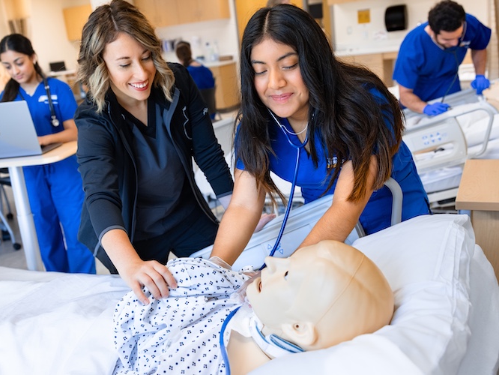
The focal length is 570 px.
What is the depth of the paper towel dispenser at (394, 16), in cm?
625.4
